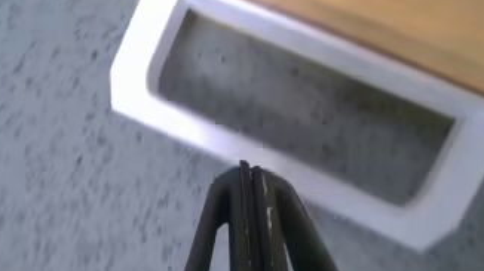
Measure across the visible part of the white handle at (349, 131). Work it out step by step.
Real span ≈ 14.5 cm
Endpoints: (123, 39), (479, 185)
Span in pixels = √((479 − 123)² + (185 − 39)²) = 385 px
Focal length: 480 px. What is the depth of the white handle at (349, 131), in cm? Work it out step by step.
Distance from the camera = focal length × real span / span in pixels = 480 × 14.5 / 385 = 18.1 cm
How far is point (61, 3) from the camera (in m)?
0.245
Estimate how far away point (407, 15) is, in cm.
14.0
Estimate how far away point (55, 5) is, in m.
0.245
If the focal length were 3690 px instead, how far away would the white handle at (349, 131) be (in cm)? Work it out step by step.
Distance from the camera = focal length × real span / span in pixels = 3690 × 14.5 / 385 = 139.0 cm
